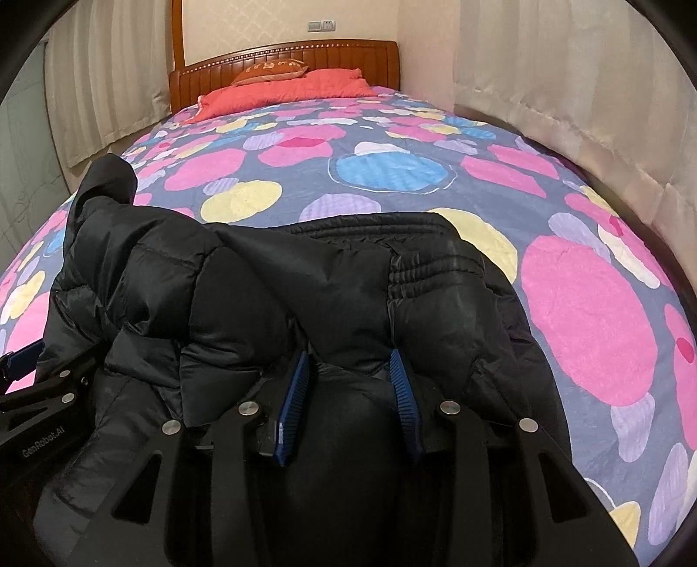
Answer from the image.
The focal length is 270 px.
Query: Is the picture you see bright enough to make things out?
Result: Yes, the room is evenly lit and things are easy to make out.
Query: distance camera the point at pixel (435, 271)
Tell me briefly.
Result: Maybe 10.6 centimetres.
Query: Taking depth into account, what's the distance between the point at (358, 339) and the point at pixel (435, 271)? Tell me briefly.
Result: 4.4 centimetres
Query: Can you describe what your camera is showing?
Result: My gripper's two jaws, with blue inner pads, are at a puffy black garment lying on a bed with a colourful spotted bedspread, and there is a wooden headboard and curtains behind.
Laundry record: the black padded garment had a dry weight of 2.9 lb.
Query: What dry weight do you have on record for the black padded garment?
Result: 2.9 lb
